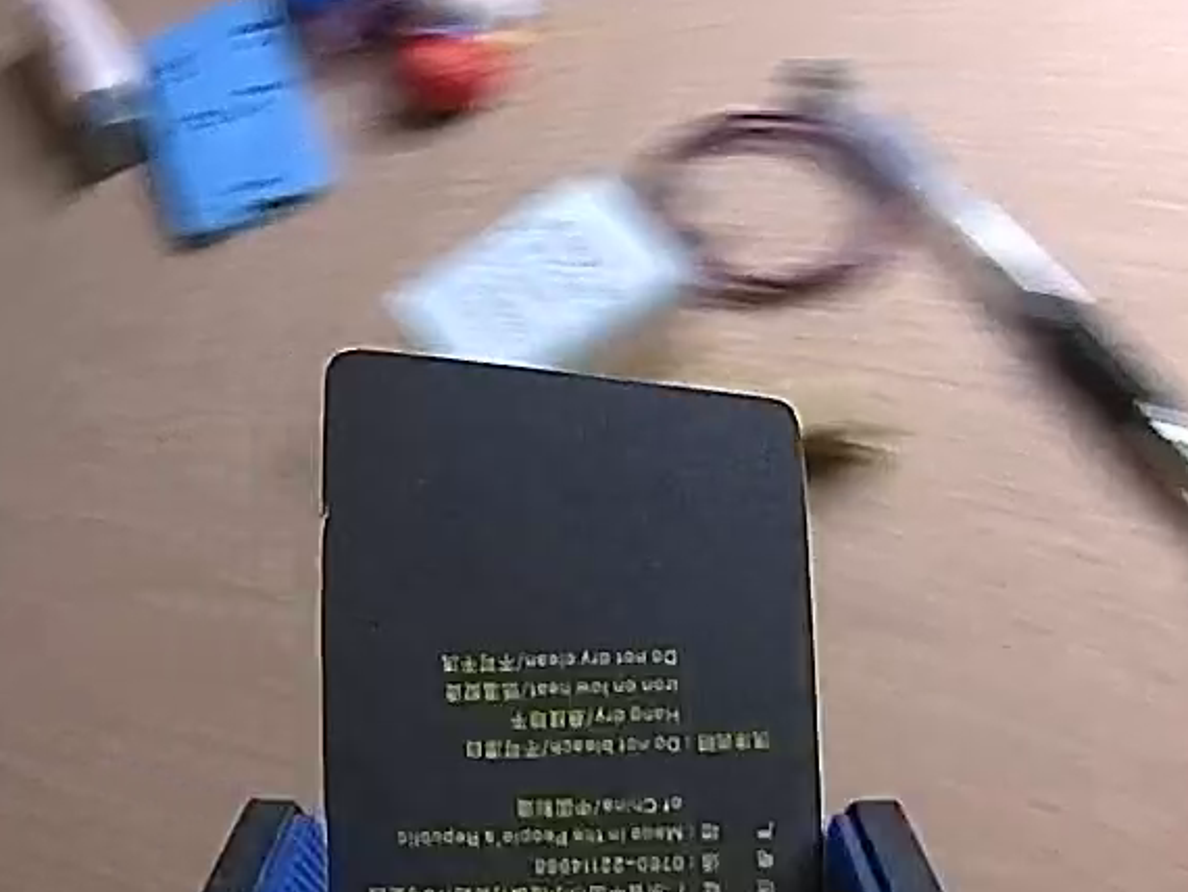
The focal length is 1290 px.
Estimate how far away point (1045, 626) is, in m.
0.22
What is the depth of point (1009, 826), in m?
0.20
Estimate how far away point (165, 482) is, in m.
0.26
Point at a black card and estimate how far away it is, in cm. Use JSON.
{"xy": [572, 830], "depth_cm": 10.9}
